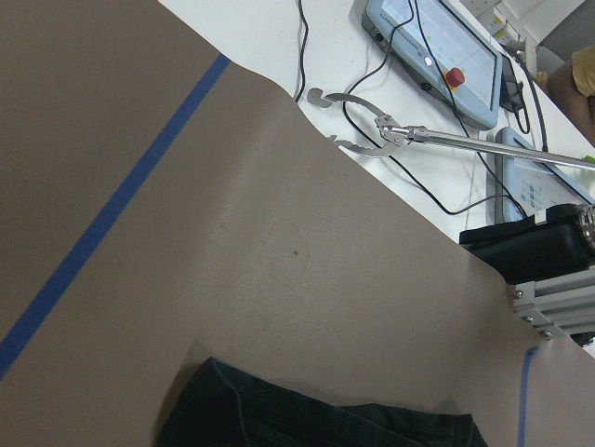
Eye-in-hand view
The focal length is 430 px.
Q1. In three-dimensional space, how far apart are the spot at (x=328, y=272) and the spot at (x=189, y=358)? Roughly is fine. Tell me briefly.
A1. Roughly 12 cm.

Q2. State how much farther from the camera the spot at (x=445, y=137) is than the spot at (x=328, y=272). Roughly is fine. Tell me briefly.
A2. The spot at (x=445, y=137) sits 29 cm further back.

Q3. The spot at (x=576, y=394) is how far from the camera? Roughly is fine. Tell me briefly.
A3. The spot at (x=576, y=394) sits about 46 cm away.

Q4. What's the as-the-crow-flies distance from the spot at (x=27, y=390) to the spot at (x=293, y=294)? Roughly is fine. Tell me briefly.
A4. About 16 cm, straight-line.

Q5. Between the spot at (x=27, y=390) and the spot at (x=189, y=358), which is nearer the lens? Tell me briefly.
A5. Looks like the spot at (x=27, y=390).

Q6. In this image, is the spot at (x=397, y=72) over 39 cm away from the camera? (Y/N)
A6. Y

